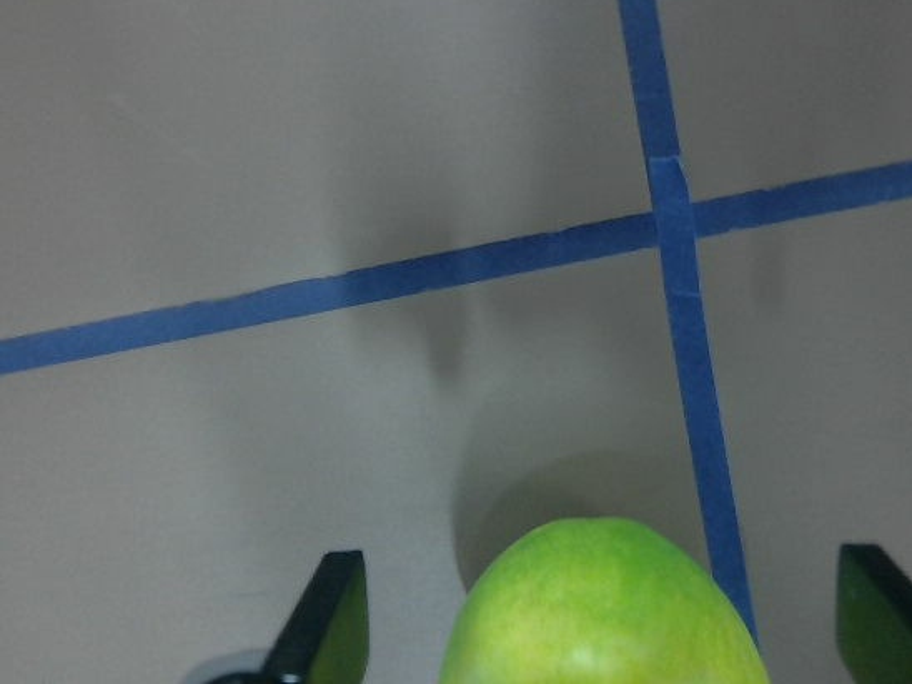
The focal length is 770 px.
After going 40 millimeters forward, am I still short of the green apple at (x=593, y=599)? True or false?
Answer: false
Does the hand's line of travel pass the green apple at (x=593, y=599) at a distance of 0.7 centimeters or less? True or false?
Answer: false
